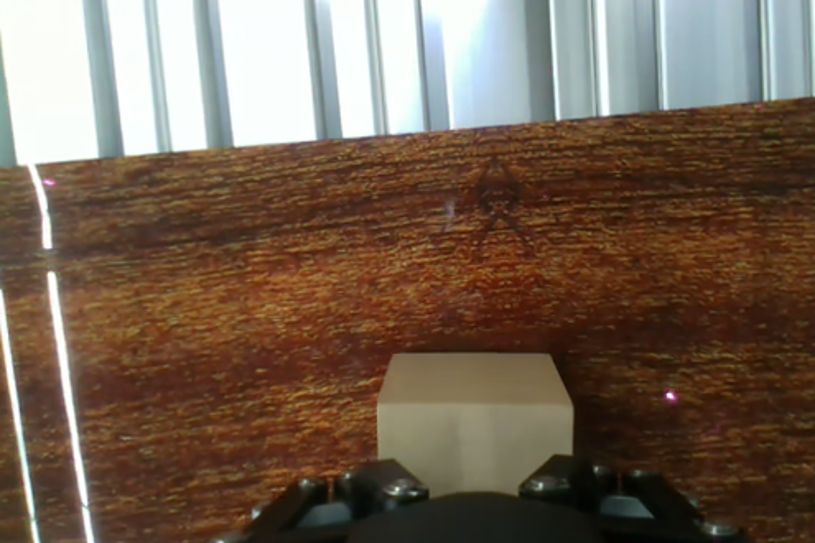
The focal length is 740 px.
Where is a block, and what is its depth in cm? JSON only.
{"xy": [473, 407], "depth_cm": 18.5}
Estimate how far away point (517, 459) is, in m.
0.19
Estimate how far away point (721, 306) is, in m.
0.28
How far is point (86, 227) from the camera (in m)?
0.28
